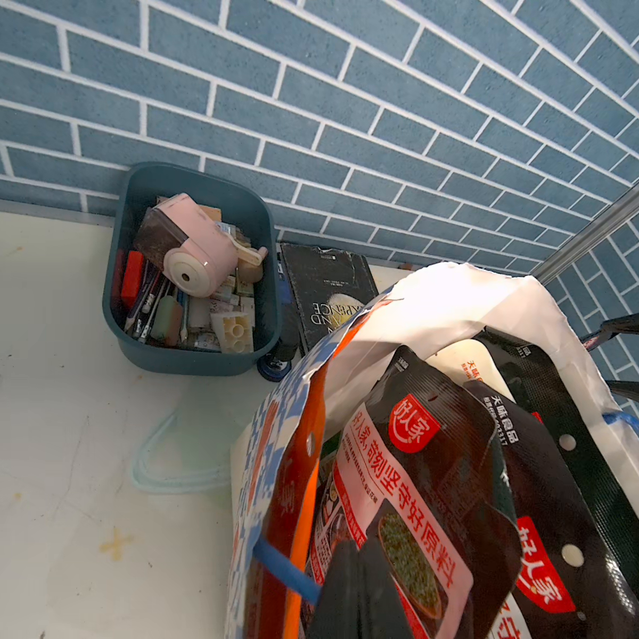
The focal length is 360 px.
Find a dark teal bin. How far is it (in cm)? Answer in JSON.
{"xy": [154, 178], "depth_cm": 42.3}
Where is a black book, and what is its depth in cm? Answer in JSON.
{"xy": [328, 273], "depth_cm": 52.6}
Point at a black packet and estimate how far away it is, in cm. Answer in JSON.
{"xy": [526, 367], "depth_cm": 24.9}
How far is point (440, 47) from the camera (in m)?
0.39
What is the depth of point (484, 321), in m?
0.23
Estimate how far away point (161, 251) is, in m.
0.37
